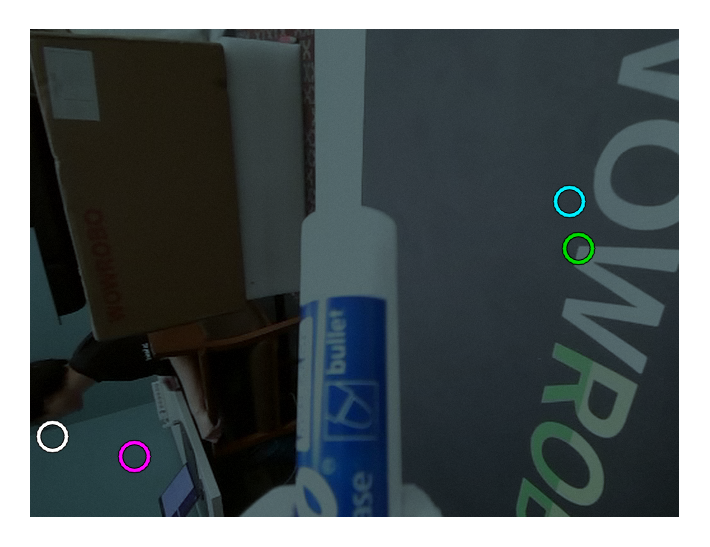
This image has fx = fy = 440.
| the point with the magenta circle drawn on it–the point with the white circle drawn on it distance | 518mm |
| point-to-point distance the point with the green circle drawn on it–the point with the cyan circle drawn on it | 20mm |
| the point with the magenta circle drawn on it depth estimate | 2078mm |
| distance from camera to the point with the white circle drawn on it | 2234mm |
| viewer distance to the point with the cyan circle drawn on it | 182mm |
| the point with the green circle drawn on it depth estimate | 181mm |
